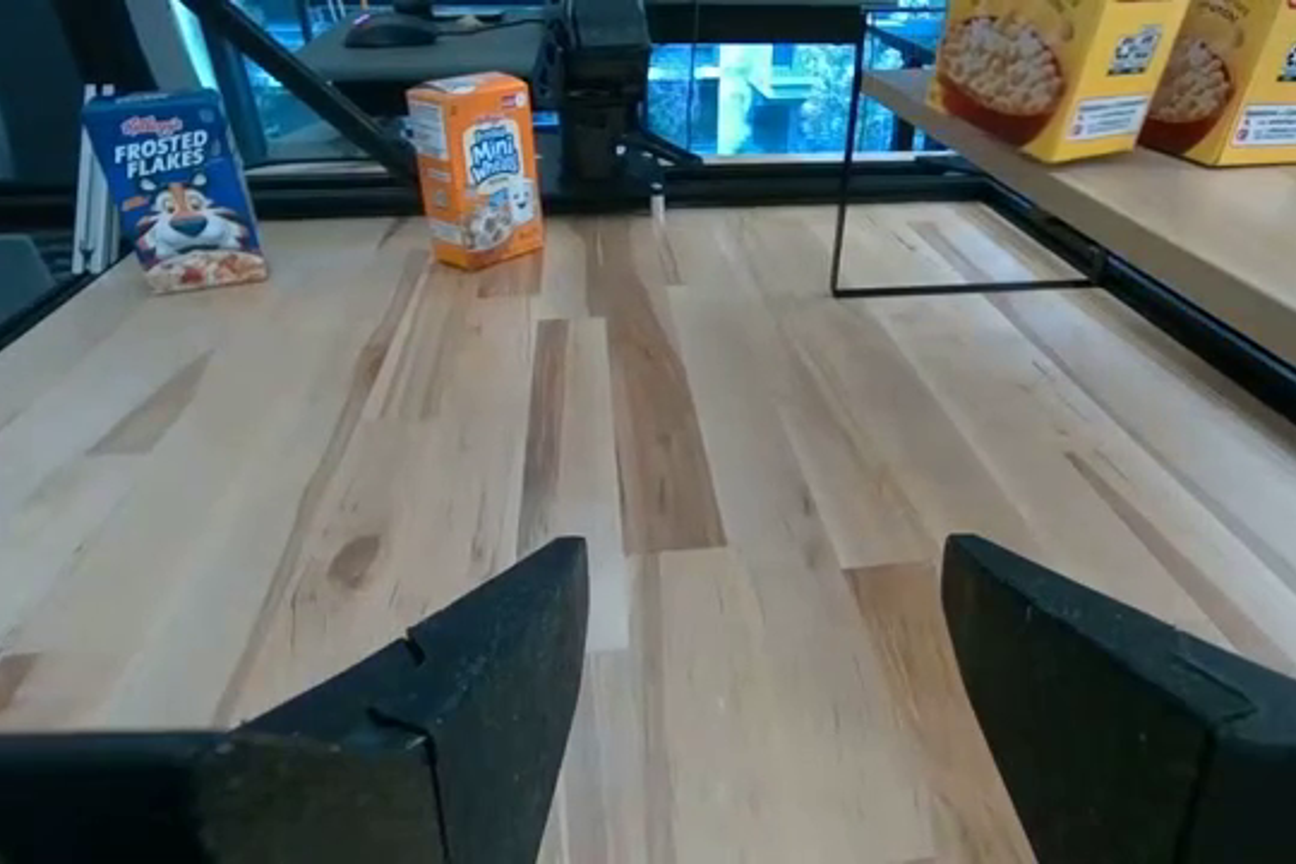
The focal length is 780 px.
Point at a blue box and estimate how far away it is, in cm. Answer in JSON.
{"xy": [162, 140], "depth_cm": 49.0}
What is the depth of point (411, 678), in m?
0.066
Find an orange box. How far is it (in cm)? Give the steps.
Position in the image: (471, 111)
Opposite edges: (464, 78), (494, 263)
Span in pixels = √((494 − 464)² + (263 − 78)²) = 187 px
Actual span ≈ 12.8 cm
Depth = focal length × actual span / span in pixels = 780 × 12.8 / 187 = 53.4 cm
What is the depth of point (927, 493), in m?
0.361
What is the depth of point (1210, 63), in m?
0.280
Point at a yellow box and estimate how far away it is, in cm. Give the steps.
Position in the image: (1052, 63)
Opposite edges: (932, 81), (1155, 81)
Span in pixels = 1155 − 932 = 223 px
Actual span ≈ 8.3 cm
Depth = focal length × actual span / span in pixels = 780 × 8.3 / 223 = 29.0 cm
